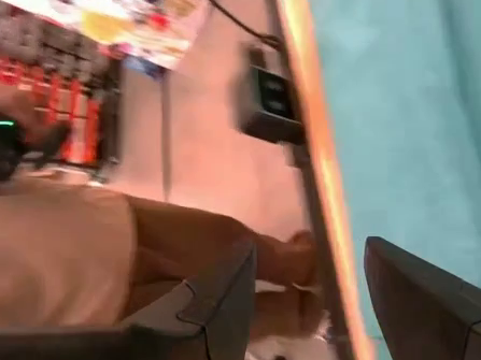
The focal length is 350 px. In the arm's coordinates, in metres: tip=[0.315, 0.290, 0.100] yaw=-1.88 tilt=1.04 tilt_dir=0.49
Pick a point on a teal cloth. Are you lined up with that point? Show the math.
Teal cloth: at (476, 85)
Going straight down, the gripper lands at: (459, 269)
Gap right in the image ≈ 0.021 m
Gap up in the image ≈ 0.091 m
Image right, in the arm's axes = (cos(yaw), sin(yaw)) = (cos(-1.88), sin(-1.88)) = (-0.304, -0.953)
Image up, in the arm's axes = (-sin(yaw), cos(yaw)) = (0.953, -0.304)
Move = gap right × image right + gap up × image up = 0.021 × (-0.304, -0.953) + 0.091 × (0.953, -0.304) = (0.080, -0.048) m
Target = tip + move = (0.315, 0.290) + (0.080, -0.048) = (0.395, 0.242) m
Distance to move = √(0.080² + (-0.048)²) = 0.093 m
Lined up (within 0.02 m)? 0.093 ≥ 0.02, so no
